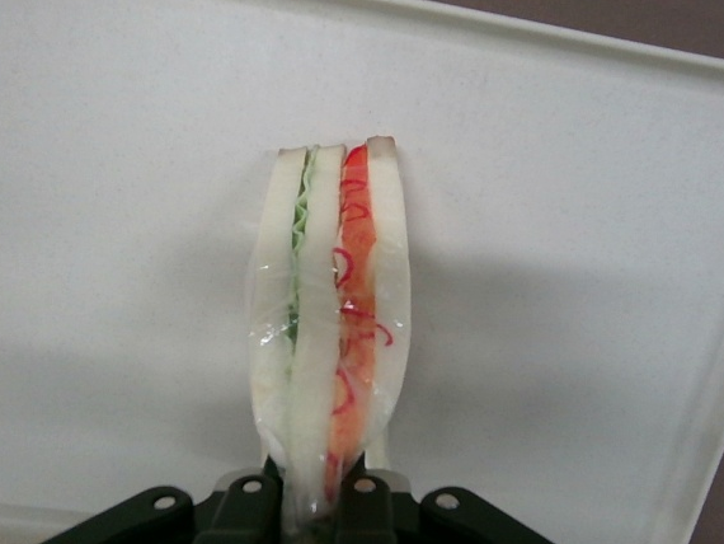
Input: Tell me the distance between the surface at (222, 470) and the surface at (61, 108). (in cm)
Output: 17.1 cm
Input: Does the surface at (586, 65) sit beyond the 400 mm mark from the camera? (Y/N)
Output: N
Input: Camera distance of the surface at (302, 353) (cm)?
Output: 12.9 cm
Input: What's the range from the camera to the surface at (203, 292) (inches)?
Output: 8.4 in
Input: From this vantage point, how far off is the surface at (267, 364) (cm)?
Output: 13.1 cm
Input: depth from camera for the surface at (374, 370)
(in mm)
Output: 130 mm
